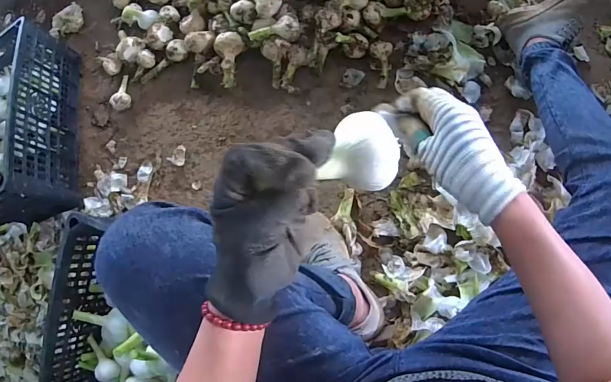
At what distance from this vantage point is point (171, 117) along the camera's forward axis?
2.785 feet

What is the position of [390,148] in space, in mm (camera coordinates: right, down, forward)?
(68, -35, 314)

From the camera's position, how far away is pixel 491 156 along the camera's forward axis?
1.043ft

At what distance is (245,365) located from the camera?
0.326 m

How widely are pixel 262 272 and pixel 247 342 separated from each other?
79mm

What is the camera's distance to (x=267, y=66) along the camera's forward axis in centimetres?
82.2

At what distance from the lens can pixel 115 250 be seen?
37.0 cm

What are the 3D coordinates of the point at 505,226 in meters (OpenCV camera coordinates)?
(0.169, 0.024, 0.303)

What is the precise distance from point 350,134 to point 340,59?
51.7cm

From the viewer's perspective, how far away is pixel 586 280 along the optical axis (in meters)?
0.270

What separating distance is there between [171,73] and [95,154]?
0.271 metres

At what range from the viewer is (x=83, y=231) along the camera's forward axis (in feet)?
2.026

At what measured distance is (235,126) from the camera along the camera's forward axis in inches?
31.75

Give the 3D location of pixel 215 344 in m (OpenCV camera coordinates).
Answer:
(-0.076, 0.129, 0.311)

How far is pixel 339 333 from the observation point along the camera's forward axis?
44.1 centimetres
